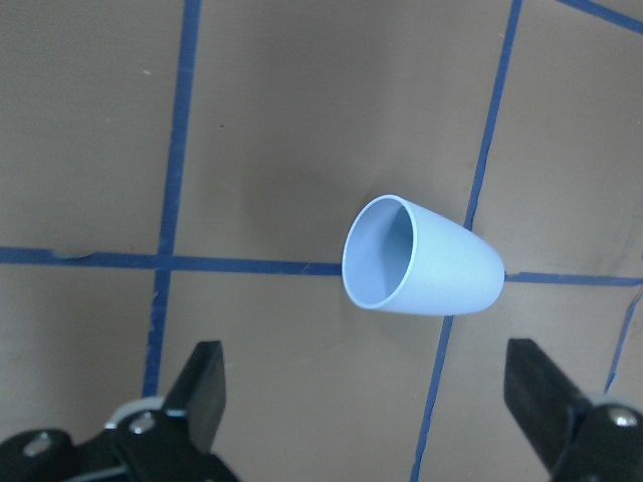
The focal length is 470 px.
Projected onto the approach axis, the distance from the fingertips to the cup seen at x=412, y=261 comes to 0.137m.
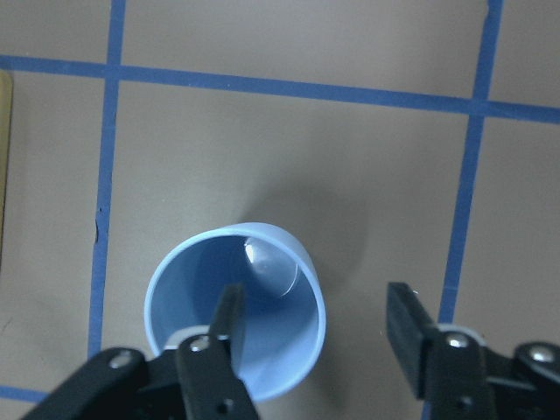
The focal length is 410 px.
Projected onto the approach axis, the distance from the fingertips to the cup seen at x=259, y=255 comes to 0.122m.
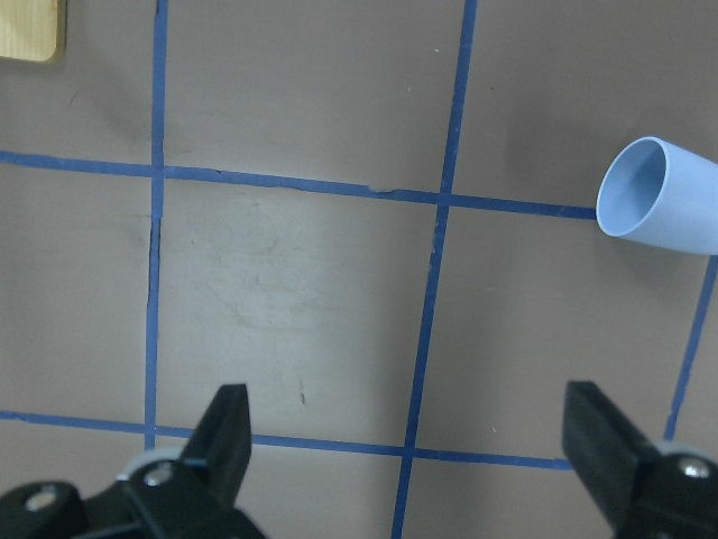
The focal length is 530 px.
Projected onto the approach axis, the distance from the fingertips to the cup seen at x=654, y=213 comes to 0.227m.
